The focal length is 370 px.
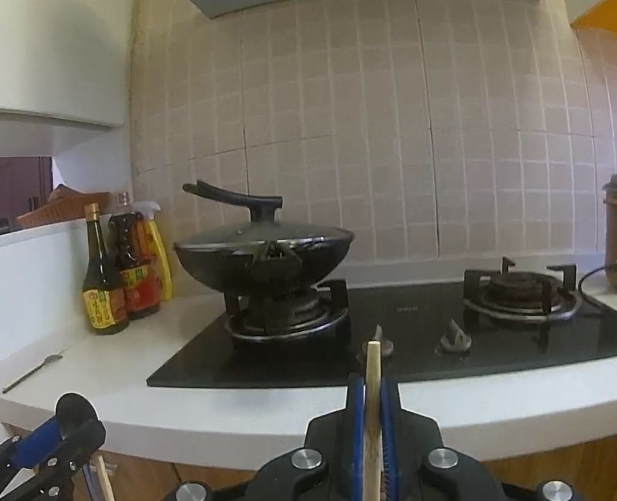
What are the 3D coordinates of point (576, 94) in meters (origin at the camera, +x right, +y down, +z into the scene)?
(0.660, -0.438, 0.709)

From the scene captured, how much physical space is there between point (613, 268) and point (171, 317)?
3.065ft

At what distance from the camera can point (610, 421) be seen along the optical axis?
0.827 ft

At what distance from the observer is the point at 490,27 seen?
0.73 meters

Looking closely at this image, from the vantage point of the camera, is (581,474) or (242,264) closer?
(581,474)

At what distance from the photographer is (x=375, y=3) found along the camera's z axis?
777mm

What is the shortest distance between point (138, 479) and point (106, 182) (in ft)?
2.70

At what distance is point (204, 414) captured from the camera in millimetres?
364

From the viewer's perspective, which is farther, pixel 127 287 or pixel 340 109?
pixel 340 109

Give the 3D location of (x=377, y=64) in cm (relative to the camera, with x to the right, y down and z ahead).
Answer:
(14.8, -45.5, 80.3)

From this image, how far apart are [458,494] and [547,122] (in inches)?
37.67

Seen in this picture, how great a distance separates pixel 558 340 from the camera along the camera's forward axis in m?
0.40

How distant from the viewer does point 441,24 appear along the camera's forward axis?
756 millimetres

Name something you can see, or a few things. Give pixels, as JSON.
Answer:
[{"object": "thin wooden utensil", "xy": [371, 484]}]

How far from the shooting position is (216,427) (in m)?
0.34

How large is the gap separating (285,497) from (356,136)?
849 millimetres

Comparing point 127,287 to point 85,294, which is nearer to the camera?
point 85,294

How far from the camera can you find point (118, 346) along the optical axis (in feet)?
2.01
